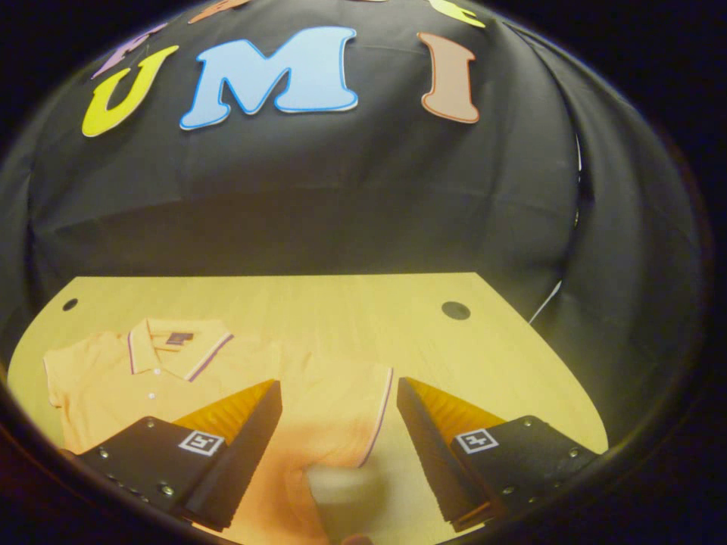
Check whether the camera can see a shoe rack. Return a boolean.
false

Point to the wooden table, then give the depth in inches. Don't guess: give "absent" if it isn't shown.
<338, 310>, 14.9 inches

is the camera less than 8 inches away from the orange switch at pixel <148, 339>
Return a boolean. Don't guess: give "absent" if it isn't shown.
absent

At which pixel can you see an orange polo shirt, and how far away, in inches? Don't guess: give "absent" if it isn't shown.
<157, 386>, 7.0 inches

